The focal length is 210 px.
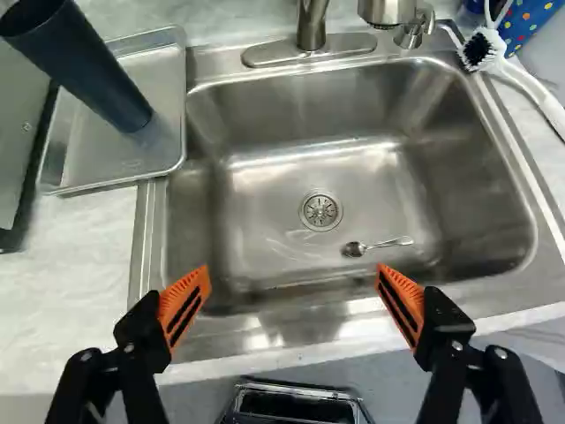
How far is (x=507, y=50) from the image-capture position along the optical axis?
0.369 meters

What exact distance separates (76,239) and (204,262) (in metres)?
0.188

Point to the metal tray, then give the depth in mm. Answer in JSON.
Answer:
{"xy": [110, 162], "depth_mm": 345}

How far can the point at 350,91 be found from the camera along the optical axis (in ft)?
1.465

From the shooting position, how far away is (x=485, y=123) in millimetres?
353

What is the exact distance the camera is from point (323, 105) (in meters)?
0.468

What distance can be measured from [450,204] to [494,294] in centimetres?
22.3

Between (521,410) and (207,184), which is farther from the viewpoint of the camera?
(207,184)

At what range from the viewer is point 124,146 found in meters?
0.352

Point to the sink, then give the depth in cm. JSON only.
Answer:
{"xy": [291, 169], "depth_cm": 56.1}

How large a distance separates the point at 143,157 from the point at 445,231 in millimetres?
603

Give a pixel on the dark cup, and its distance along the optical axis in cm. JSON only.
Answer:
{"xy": [84, 66], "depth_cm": 25.2}

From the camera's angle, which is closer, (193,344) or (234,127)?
(193,344)

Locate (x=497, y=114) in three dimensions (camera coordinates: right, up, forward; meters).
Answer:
(0.354, 0.182, 0.351)

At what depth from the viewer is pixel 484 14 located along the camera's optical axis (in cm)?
38.1

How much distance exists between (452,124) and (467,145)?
0.180 feet

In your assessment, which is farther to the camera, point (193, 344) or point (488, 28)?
point (488, 28)

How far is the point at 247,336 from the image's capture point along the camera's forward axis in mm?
274

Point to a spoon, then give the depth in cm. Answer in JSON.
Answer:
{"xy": [355, 250], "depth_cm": 50.2}

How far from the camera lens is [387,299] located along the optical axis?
0.522 feet

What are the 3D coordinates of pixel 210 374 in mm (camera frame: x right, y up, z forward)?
(-101, -194, 265)
